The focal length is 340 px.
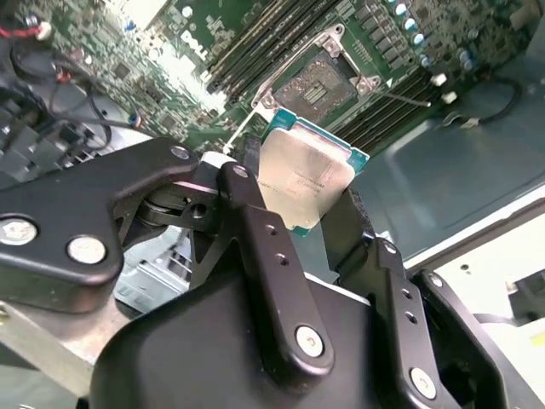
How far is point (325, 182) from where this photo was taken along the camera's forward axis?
0.484ft

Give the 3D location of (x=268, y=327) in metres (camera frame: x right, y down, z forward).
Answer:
(0.000, 0.023, 0.063)

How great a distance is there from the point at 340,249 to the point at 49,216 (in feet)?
0.34

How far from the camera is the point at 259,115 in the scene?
319 mm

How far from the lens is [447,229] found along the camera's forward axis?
0.740 ft

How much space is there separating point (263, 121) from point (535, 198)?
0.22 meters

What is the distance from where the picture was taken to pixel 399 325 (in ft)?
0.26

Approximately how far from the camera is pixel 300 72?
0.966 ft

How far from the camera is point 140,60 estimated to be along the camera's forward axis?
29.2 cm

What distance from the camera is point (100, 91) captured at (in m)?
0.32

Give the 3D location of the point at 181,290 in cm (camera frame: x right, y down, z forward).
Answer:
(-9.1, 8.9, 34.3)

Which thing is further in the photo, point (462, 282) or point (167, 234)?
point (462, 282)

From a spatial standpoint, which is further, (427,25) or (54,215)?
(427,25)

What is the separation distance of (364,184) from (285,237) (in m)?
0.26

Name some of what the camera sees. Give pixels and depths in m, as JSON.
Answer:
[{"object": "socket", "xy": [323, 85], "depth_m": 0.302}, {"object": "cpu", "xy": [305, 181], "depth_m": 0.147}]

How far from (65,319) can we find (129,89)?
0.29m

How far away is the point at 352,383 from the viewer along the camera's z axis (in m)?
0.07

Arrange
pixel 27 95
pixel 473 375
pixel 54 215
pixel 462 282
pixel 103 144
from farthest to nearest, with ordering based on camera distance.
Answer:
pixel 462 282, pixel 103 144, pixel 27 95, pixel 473 375, pixel 54 215
